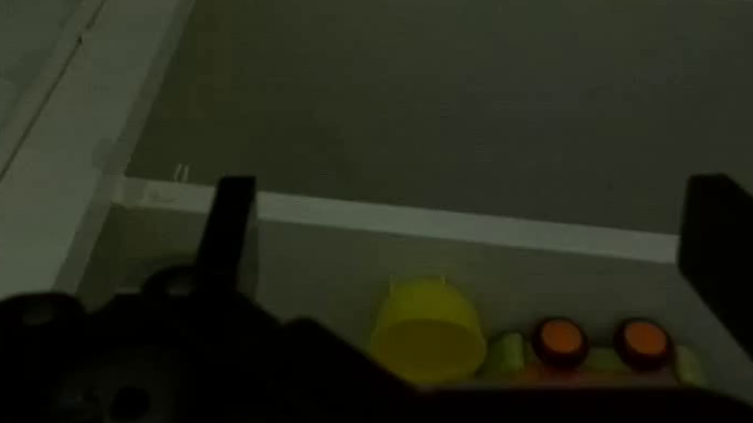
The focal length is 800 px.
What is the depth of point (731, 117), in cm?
68.9
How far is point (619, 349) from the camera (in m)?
0.422
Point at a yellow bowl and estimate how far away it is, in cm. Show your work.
Position in the image: (427, 335)
Opposite edges: (374, 331), (480, 331)
Apparent size = 480 - 374 = 106 px
Actual size ≈ 5.3 cm
Distance = focal length × actual size / apparent size = 800 × 5.3 / 106 = 40.0 cm
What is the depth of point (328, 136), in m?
0.737
